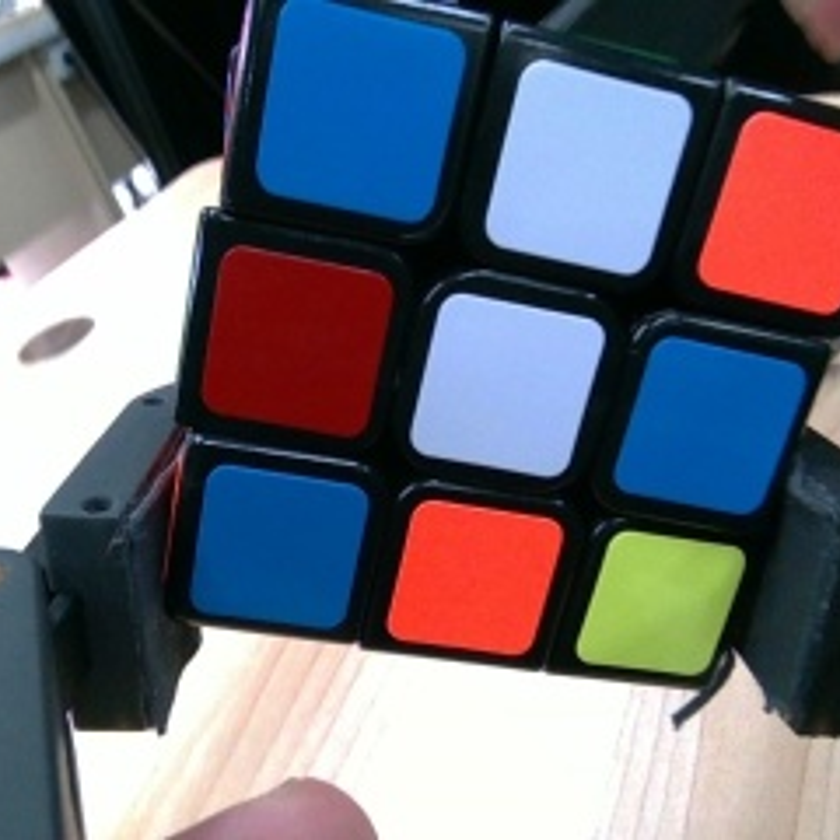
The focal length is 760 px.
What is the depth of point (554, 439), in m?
0.076
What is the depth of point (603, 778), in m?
0.170
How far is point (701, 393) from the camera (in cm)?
7.4
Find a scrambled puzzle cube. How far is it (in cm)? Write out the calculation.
Location: (540, 232)
Opposite edges: (194, 284), (804, 424)
Apparent size = √((804 − 194)² + (424 − 284)²) = 626 px
True size ≈ 6.1 cm
Depth = focal length × true size ÷ apparent size = 760 × 6.1 ÷ 626 = 7.4 cm
